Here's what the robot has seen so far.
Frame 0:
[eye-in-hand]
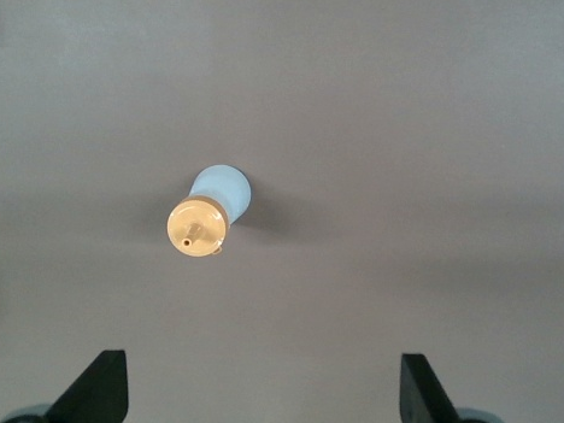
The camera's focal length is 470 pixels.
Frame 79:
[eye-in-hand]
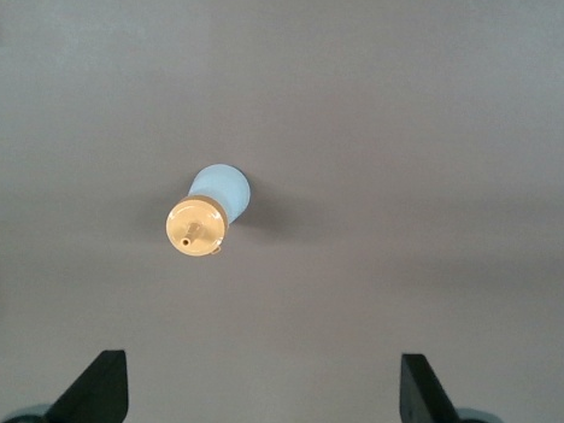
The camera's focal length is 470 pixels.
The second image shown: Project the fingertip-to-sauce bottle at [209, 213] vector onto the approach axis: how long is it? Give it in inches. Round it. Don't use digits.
ten inches

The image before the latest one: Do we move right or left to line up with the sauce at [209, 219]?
left

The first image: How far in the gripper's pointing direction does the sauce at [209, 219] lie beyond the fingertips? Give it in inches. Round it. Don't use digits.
ten inches

